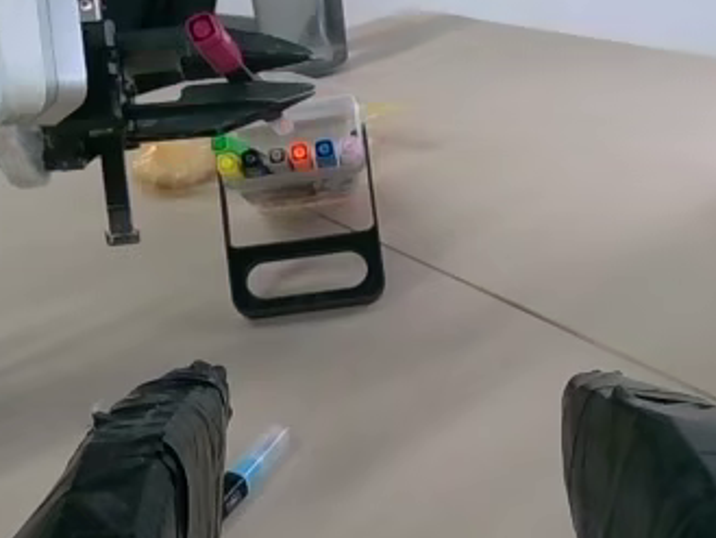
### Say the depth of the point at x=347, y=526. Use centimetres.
roughly 29.2 centimetres

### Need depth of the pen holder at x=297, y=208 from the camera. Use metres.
roughly 0.451 metres

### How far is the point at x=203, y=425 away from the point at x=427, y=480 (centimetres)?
roughly 23.2 centimetres

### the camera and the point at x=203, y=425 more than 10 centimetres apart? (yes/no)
no

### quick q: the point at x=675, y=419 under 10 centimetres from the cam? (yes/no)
yes

